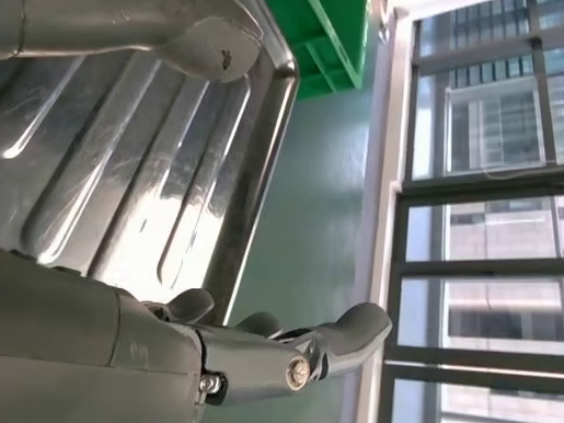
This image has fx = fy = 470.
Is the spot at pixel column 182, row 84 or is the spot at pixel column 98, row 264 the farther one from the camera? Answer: Looks like the spot at pixel column 182, row 84.
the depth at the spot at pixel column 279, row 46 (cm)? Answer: Around 42.8 cm.
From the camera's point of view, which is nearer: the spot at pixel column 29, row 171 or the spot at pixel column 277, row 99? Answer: It's the spot at pixel column 29, row 171.
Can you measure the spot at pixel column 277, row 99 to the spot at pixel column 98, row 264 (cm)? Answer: About 23.6 cm.
